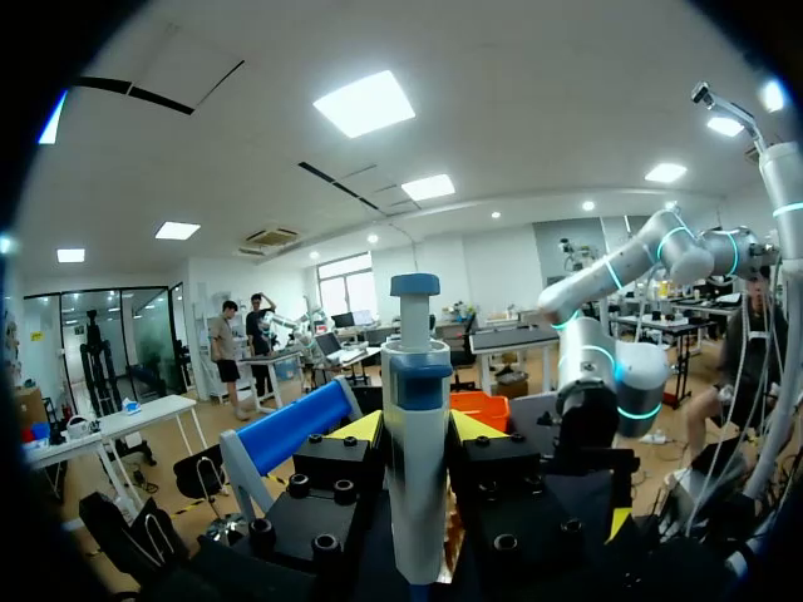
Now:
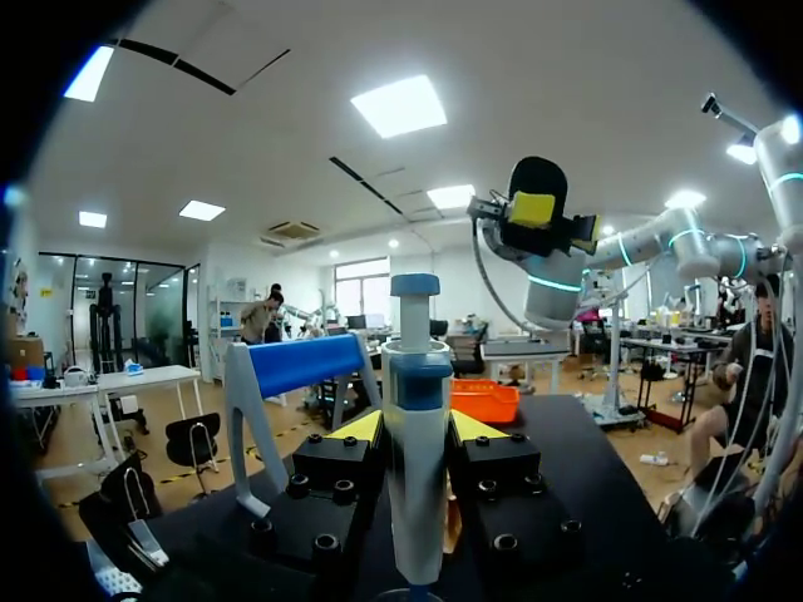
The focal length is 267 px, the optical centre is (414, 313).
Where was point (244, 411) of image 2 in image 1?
[248, 491]
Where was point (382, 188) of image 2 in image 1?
[355, 187]
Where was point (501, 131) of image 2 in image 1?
[472, 119]
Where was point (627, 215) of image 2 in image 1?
[607, 190]
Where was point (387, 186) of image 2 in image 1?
[360, 184]
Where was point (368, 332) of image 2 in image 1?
[357, 330]
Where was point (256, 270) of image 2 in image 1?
[239, 280]
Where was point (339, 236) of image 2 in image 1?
[317, 237]
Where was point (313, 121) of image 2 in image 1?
[277, 129]
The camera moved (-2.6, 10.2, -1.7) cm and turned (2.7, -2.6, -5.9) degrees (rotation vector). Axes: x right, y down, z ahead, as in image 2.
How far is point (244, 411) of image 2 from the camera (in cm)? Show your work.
In image 1: (248, 491)
Lens distortion: too large to triangulate
Depth by eye ≈ 25.0 cm
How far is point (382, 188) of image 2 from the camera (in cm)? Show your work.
In image 1: (355, 187)
Lens distortion: too large to triangulate
Depth by eye ≈ 303.4 cm
